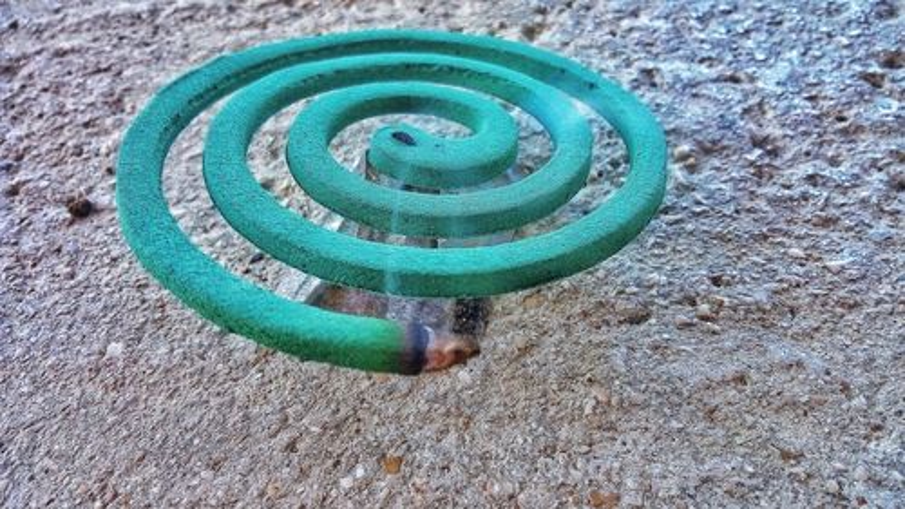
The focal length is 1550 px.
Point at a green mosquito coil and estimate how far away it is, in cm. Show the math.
Pixel: (395, 156)
Edges: (118, 205), (661, 151)
Apparent span = √((661 - 118)² + (205 - 151)²) = 546 px
True span ≈ 11.0 cm
Depth = focal length · true span / apparent span = 1550 · 11.0 / 546 = 31.2 cm
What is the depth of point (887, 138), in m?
0.353
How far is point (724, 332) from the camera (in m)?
0.311
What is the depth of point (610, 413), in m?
0.297
